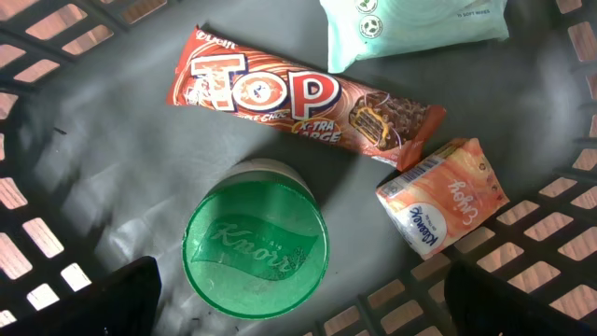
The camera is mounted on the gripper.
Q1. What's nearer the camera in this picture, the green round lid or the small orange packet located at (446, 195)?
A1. the green round lid

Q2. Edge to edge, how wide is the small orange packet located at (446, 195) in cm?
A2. 7.3cm

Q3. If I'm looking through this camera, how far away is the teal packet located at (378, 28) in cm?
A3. 18.7cm

